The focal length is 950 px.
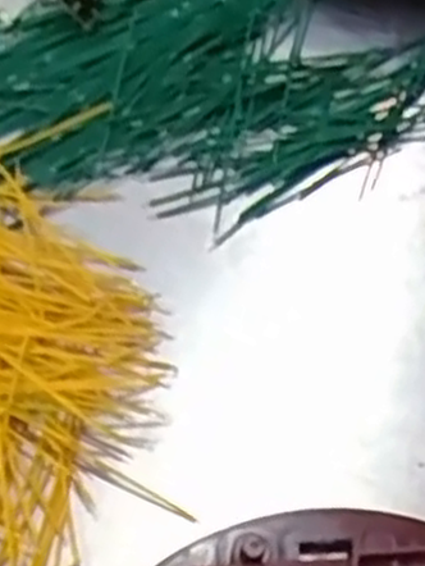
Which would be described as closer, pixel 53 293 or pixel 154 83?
pixel 53 293

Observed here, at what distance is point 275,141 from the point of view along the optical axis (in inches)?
9.58

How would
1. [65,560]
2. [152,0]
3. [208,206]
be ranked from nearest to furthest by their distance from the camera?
[65,560]
[208,206]
[152,0]

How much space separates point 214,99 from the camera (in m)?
0.248

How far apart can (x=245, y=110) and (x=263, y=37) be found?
0.087ft

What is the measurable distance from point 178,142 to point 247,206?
0.024 m

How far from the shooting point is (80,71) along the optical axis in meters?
0.251

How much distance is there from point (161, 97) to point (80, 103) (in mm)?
21

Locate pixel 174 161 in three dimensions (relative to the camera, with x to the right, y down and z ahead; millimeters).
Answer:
(-9, -30, 242)

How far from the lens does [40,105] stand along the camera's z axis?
245 mm

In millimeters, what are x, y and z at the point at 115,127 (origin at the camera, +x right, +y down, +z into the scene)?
(-24, -38, 242)

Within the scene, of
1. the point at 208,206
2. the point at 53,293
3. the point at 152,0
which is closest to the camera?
the point at 53,293

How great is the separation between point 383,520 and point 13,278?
0.322 ft

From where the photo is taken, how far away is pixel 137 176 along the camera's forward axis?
240 mm

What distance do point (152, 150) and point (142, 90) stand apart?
17 mm

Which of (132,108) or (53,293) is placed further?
(132,108)

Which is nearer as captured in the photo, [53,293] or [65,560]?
[65,560]

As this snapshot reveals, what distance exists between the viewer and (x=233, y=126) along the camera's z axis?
0.246 meters

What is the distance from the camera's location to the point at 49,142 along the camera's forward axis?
9.46 inches

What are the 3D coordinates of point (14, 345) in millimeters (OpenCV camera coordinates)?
(-42, 13, 201)

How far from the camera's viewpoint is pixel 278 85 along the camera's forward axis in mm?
251

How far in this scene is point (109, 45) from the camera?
25.4 cm

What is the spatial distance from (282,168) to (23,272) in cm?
7.0
